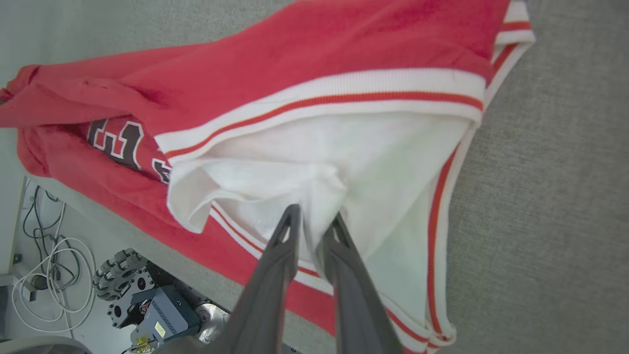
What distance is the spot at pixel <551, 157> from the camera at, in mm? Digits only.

102

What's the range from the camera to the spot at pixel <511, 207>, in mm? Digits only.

109

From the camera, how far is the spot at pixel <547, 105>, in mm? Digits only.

103

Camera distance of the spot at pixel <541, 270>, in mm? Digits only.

104

